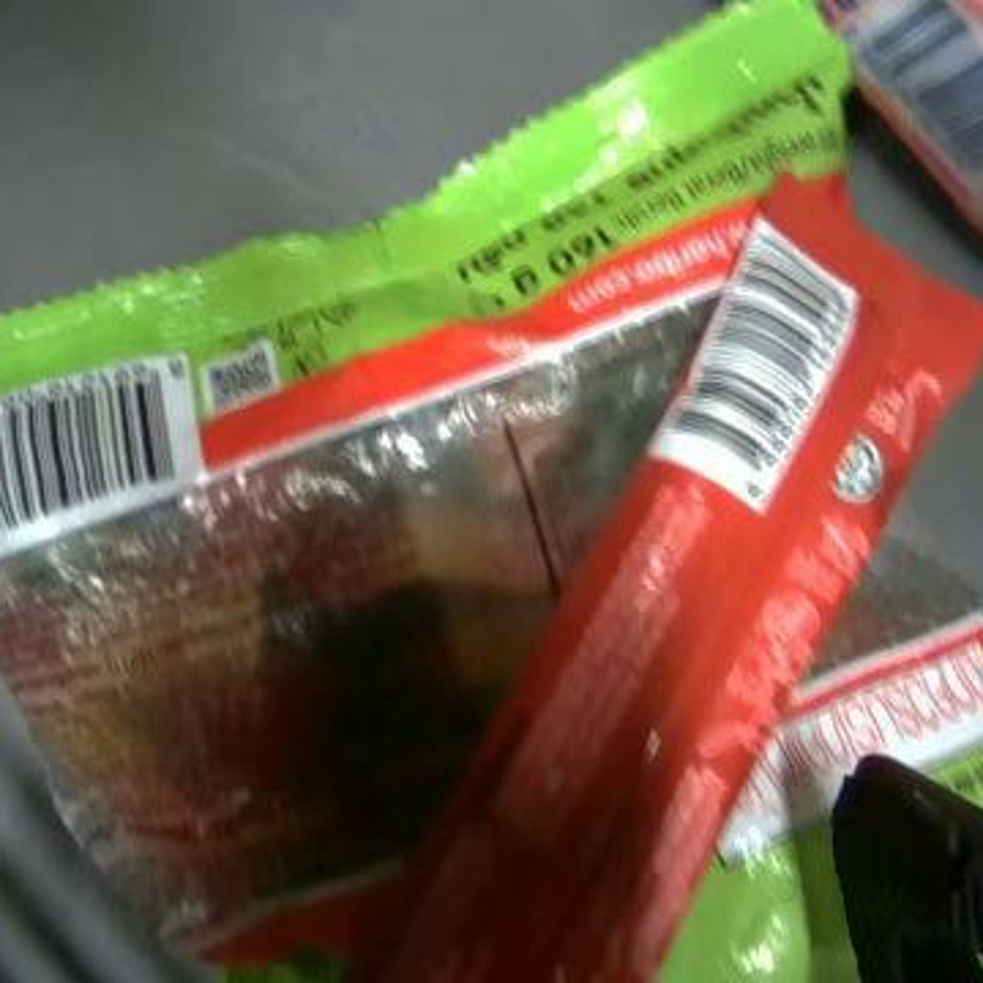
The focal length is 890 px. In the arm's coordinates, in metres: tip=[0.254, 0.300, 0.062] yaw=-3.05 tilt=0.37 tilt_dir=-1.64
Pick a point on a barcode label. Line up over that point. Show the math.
Barcode label: at (785, 315)
Where the gripper would land: (386, 760)
Gap right in the picture: about 0.046 m
Gap up in the picture: about 0.054 m
Picture right, in the arm's axes = (cos(yaw), sin(yaw)) = (cos(-3.05), sin(-3.05)) = (-0.996, -0.091)
Picture up, in the arm's axes = (-sin(yaw), cos(yaw)) = (0.091, -0.996)
Move = gap right * picture right + gap up * picture up = 0.046 * (-0.996, -0.091) + 0.054 * (0.091, -0.996) = (-0.041, -0.058) m
Goal = tip + move = (0.254, 0.300) + (-0.041, -0.058) = (0.213, 0.242) m
Distance to move = sqrt((-0.041)^2 + (-0.058)^2) = 0.071 m
Already lined up (within 0.02 m)? 0.071 >= 0.02, so no
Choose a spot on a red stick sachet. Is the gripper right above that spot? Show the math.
Red stick sachet: at (558, 864)
Where the gripper would land: (386, 760)
Gap right in the picture: about 0.018 m
Gap up in the picture: about -0.006 m
Picture right, in the arm's axes = (cos(yaw), sin(yaw)) = (cos(-3.05), sin(-3.05)) = (-0.996, -0.091)
Picture up, in the arm's axes = (-sin(yaw), cos(yaw)) = (0.091, -0.996)
Move = gap right * picture right + gap up * picture up = 0.018 * (-0.996, -0.091) + (-0.006) * (0.091, -0.996) = (-0.018, 0.004) m
Goal = tip + move = (0.254, 0.300) + (-0.018, 0.004) = (0.236, 0.304) m
Distance to move = sqrt((-0.018)^2 + 0.004^2) = 0.018 m
Lined up (within 0.02 m)? 0.018 < 0.02, so yes
